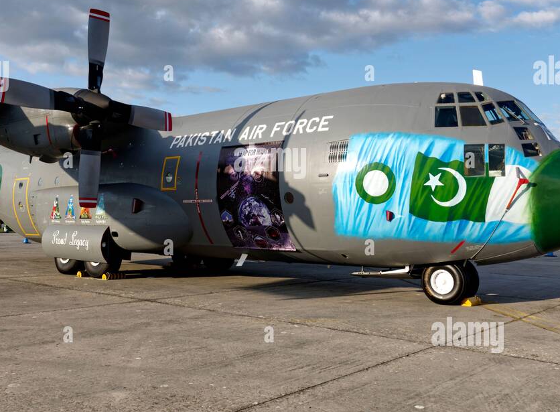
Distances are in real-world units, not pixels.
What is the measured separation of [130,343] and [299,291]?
19.8 feet

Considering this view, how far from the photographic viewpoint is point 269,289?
13.2 metres

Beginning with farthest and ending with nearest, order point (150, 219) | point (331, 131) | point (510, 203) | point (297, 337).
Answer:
point (150, 219) > point (331, 131) > point (510, 203) > point (297, 337)

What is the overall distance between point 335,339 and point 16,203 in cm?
1343

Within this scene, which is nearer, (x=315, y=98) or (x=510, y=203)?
(x=510, y=203)

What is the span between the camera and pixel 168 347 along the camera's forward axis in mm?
7086

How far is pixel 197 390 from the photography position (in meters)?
5.30

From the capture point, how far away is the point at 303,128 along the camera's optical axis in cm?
1191

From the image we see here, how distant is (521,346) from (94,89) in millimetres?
11116

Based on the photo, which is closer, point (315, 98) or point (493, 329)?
point (493, 329)

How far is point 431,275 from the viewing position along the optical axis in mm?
10909

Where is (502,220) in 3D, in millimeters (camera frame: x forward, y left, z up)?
(9726, -3930, -257)

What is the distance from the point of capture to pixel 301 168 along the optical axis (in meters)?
11.5

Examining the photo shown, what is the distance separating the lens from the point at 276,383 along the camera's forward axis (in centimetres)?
556

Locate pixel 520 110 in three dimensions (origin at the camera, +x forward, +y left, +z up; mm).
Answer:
(10483, -4615, 1828)

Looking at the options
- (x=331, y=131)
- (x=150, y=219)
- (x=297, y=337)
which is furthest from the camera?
(x=150, y=219)

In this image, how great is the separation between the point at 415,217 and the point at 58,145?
9070 mm

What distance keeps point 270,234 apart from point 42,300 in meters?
4.92

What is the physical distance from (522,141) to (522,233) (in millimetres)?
1698

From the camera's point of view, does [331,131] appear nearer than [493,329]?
No

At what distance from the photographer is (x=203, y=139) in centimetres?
1392

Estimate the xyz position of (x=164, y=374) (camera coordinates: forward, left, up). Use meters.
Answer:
(5.85, 1.24, -1.80)

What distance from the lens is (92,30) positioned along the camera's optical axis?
13.7 metres
